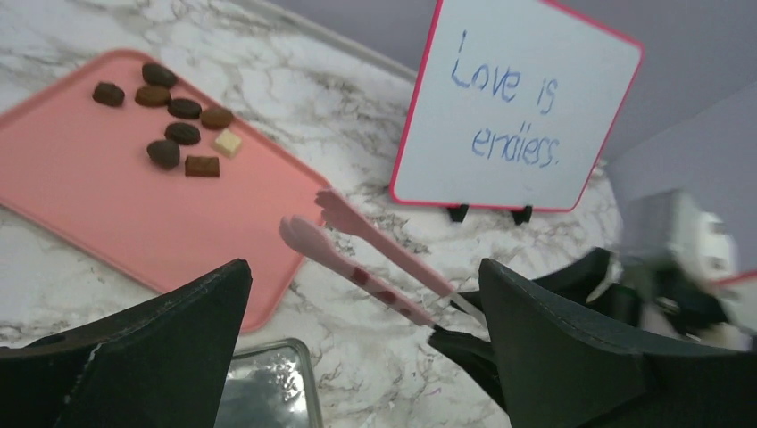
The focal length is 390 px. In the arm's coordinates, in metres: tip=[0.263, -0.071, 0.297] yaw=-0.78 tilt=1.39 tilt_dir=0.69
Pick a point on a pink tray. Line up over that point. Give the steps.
Pink tray: pixel (166, 223)
Going straight down, the gripper lands at: (228, 363)
Gap right in the picture ≈ -0.085 m
Gap up in the picture ≈ 0.130 m
Picture right, in the arm's axes = (cos(yaw), sin(yaw)) = (cos(-0.78), sin(-0.78)) = (0.711, -0.703)
Picture up, in the arm's axes = (-sin(yaw), cos(yaw)) = (0.703, 0.711)
Move = gap right × picture right + gap up × picture up = -0.085 × (0.711, -0.703) + 0.130 × (0.703, 0.711) = (0.031, 0.152) m
Goal = tip + move = (0.263, -0.071) + (0.031, 0.152) = (0.294, 0.081) m
Length of the move = √(0.031² + 0.152²) = 0.155 m
Lined up to begin with (within 0.02 m)? 0.155 ≥ 0.02, so no
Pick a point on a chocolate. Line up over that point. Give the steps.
Chocolate: pixel (109, 95)
Going straight down, the gripper lands at: (228, 363)
Gap right in the picture ≈ -0.168 m
Gap up in the picture ≈ 0.250 m
Picture right, in the arm's axes = (cos(yaw), sin(yaw)) = (cos(-0.78), sin(-0.78)) = (0.711, -0.703)
Picture up, in the arm's axes = (-sin(yaw), cos(yaw)) = (0.703, 0.711)
Move = gap right × picture right + gap up × picture up = -0.168 × (0.711, -0.703) + 0.250 × (0.703, 0.711) = (0.056, 0.296) m
Goal = tip + move = (0.263, -0.071) + (0.056, 0.296) = (0.319, 0.225) m
Length of the move = √(0.056² + 0.296²) = 0.301 m
Lined up to begin with (within 0.02 m)? 0.301 ≥ 0.02, so no
